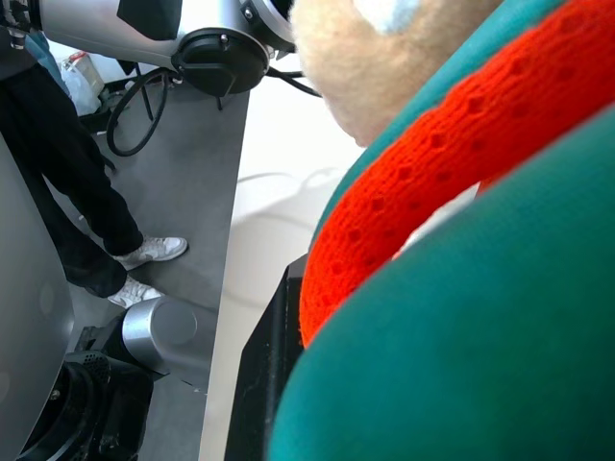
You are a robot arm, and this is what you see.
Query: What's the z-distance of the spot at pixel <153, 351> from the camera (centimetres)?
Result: Roughly 37.0 centimeters
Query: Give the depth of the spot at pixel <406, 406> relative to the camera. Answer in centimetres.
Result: Roughly 5.3 centimeters
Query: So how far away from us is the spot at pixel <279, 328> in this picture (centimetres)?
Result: Roughly 6.6 centimeters
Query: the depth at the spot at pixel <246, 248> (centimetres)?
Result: Roughly 34.2 centimeters
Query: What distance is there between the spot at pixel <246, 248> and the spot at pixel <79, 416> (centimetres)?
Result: Roughly 17.6 centimeters
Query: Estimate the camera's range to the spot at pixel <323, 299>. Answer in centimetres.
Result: Roughly 6.4 centimeters
